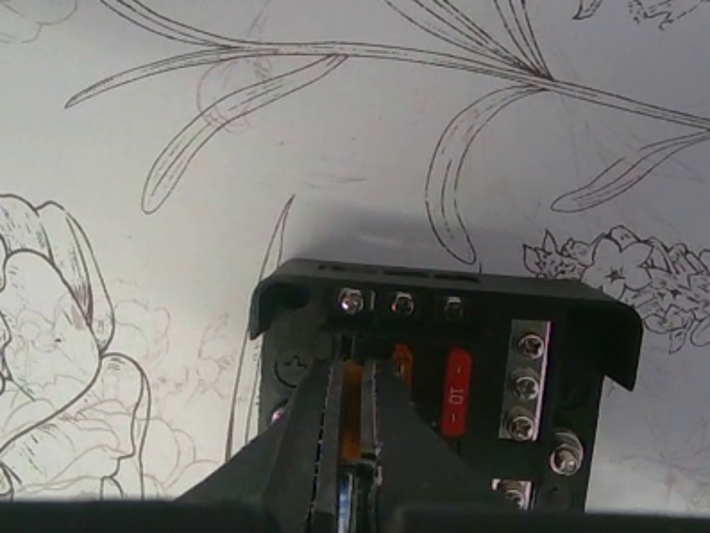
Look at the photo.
Find the depth of the spot at pixel (x=419, y=401). I need it in mm. -> 164 mm
please estimate depth for the spot at pixel (x=669, y=387)
I need it in mm. -> 191 mm
Find the depth of the spot at pixel (x=222, y=428). I need it in mm. -> 197 mm
Depth reading at the spot at pixel (x=594, y=496) (mm)? -> 196 mm
Please tell me the depth of the spot at pixel (x=219, y=36) as seen from the camera. I need it in mm. -> 183 mm
distance camera the spot at pixel (x=129, y=156)
I need it in mm. -> 187 mm
